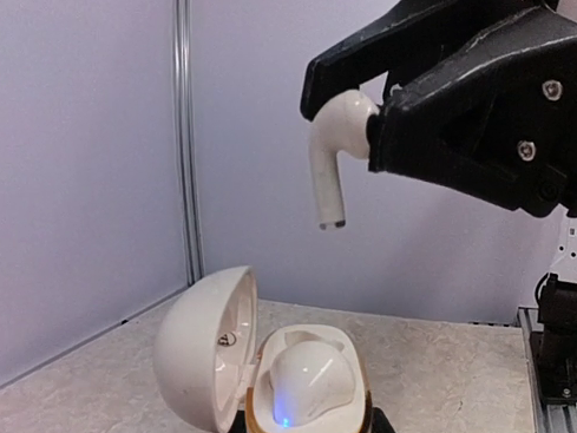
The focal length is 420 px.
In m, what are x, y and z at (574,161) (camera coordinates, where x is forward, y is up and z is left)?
(0.122, 0.020, -0.100)

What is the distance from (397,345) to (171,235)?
1.844 ft

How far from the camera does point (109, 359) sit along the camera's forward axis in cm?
61.2

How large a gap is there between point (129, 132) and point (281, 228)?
0.380 metres

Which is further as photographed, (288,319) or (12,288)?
(288,319)

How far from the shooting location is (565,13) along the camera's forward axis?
0.386 ft

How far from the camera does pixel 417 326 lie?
69.3 cm

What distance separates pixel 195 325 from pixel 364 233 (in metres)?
0.768

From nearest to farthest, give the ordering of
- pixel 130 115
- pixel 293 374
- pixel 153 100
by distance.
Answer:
pixel 293 374, pixel 130 115, pixel 153 100

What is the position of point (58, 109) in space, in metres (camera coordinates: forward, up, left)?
(0.635, 0.187, 0.401)

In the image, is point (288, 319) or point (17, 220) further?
point (288, 319)

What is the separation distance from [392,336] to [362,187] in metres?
0.296

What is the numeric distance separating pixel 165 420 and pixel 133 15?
758 mm

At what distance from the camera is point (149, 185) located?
865 millimetres

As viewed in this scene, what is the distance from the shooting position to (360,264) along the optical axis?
83.7 cm

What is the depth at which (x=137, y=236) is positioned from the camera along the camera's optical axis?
83.6cm

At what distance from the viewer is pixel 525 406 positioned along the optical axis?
0.430 metres

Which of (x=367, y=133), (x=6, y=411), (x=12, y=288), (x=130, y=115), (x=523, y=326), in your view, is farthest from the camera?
(x=130, y=115)

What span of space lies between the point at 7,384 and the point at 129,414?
0.244 meters

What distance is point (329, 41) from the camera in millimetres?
771

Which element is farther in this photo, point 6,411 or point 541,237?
point 541,237

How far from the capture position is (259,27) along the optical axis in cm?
82.6

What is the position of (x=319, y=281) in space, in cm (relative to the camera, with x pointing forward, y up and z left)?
(88.5, -13.9, -6.5)
